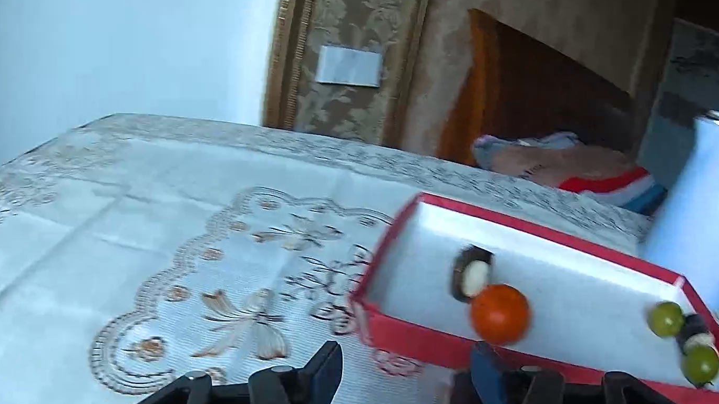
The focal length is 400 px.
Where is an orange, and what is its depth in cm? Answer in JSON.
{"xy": [500, 312], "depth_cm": 24.8}
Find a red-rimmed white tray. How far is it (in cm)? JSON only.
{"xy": [590, 296], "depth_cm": 34.3}
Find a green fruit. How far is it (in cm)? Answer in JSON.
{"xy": [666, 317], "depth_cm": 29.7}
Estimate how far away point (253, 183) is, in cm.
39.9
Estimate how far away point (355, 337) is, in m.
0.240
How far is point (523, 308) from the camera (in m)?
0.253
